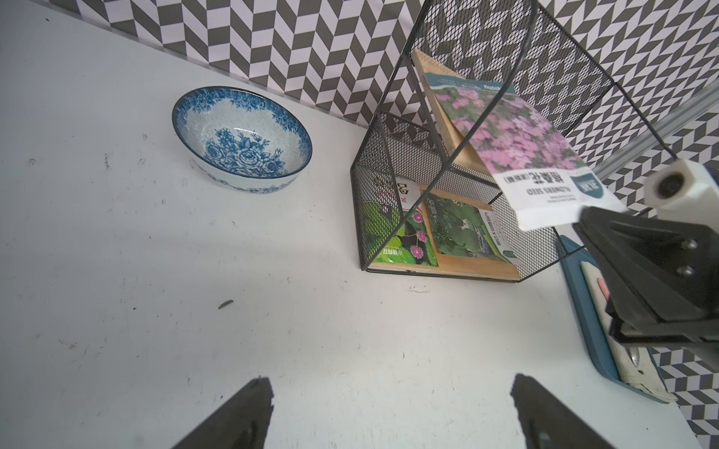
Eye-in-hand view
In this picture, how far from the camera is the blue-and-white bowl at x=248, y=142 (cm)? 28.9
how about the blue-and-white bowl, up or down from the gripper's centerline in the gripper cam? up
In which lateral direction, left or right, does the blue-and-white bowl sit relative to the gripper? left
